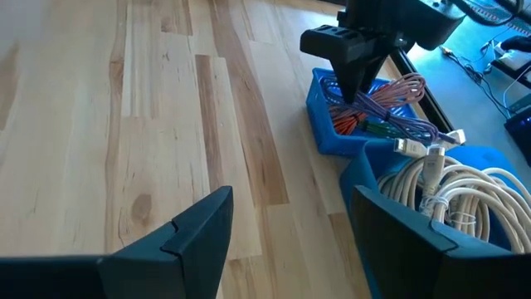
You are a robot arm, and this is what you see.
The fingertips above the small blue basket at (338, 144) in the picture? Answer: No
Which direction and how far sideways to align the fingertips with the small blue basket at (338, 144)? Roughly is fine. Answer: Right by 3 in
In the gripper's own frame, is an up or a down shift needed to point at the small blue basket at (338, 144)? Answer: Down
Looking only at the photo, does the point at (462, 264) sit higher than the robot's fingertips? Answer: No
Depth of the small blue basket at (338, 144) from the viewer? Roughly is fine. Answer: 13 in
